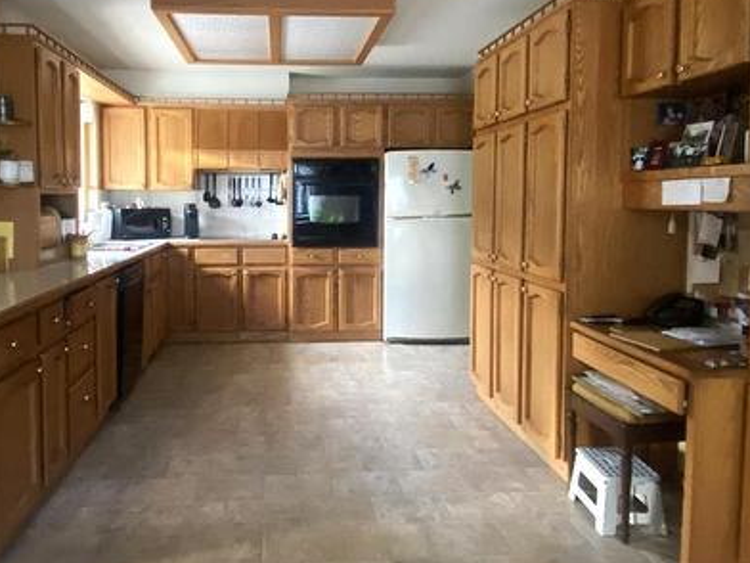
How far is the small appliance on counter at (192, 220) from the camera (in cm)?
510.2
